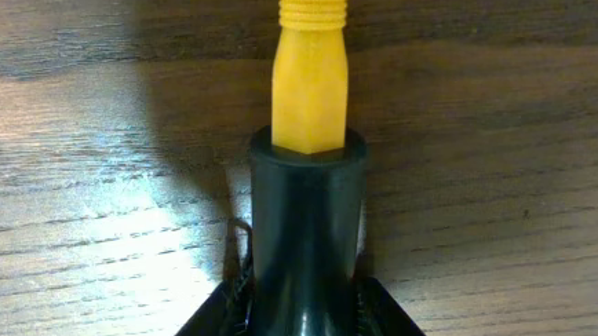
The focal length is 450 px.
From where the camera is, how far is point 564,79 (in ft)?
0.246

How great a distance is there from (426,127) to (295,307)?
0.127 ft

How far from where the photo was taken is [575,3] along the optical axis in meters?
0.069

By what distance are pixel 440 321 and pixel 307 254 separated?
48mm

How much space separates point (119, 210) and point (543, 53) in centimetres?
8.1

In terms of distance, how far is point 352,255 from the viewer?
0.077 m

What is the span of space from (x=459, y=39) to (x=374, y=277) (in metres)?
0.051

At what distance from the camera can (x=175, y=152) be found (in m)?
0.081

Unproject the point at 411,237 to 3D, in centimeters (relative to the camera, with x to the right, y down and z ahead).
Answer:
(2.3, 1.4, 9.1)

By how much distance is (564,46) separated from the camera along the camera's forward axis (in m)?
0.072

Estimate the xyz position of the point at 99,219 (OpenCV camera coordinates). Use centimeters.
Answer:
(-3.9, 1.0, 8.8)

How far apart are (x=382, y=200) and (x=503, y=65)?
0.032m

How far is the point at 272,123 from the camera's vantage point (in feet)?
0.257

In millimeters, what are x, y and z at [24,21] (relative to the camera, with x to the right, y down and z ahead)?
(-44, -23, 69)

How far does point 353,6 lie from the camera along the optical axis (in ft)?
0.226

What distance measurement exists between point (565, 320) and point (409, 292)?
0.038m

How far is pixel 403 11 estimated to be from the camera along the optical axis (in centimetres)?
6.9

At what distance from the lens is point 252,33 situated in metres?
0.071
